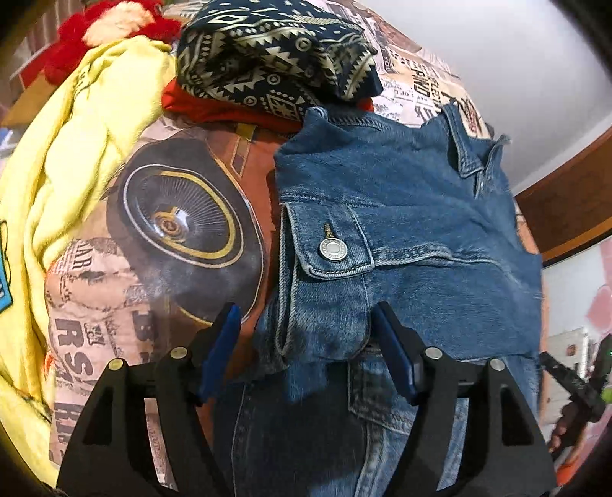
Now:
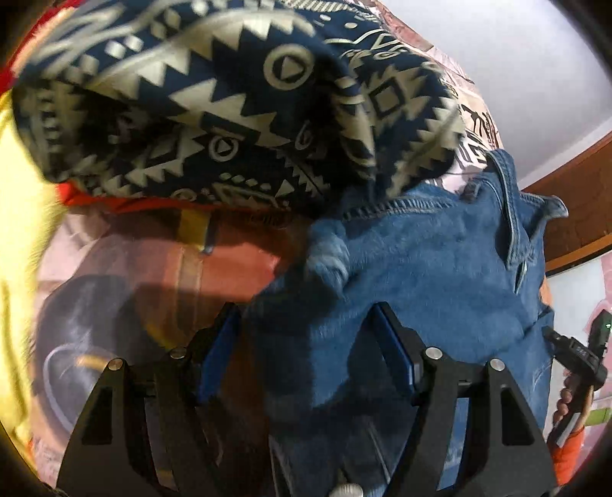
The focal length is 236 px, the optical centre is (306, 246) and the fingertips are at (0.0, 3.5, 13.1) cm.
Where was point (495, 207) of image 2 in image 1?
[442, 133]
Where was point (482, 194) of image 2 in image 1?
[430, 123]
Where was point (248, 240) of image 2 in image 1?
[277, 140]
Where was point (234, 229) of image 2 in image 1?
[270, 133]
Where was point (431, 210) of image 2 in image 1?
[386, 127]
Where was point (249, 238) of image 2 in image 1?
[278, 139]
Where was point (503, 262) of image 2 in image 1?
[456, 171]
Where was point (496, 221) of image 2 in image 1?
[446, 144]
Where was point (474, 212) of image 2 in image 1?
[423, 133]
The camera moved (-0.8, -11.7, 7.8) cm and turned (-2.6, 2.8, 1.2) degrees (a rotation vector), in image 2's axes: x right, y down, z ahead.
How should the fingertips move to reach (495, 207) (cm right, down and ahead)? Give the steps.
Match in image 1: (442, 133)
Lens distortion: too large to triangulate
Depth ≈ 14.6 cm
Right of the camera ≈ 15.6 cm
Down from the camera ≈ -3.3 cm
Offset = (right, down, depth) - fingertips = (15.6, -3.3, 14.6) - (0.0, 3.5, 13.1) = (15.6, -6.8, 1.5) cm
Would closing now pinch that exact spot? no
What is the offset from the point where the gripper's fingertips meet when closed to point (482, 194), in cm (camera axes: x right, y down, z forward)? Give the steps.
Match in image 1: (430, 123)
Lens distortion: too large to triangulate
Depth ≈ 14.7 cm
Right of the camera ≈ 14.2 cm
Down from the camera ≈ -4.3 cm
Offset = (right, down, depth) - fingertips = (14.2, -4.3, 14.7) - (0.0, 3.5, 13.1) = (14.2, -7.8, 1.6) cm
Would closing now pinch that exact spot? no
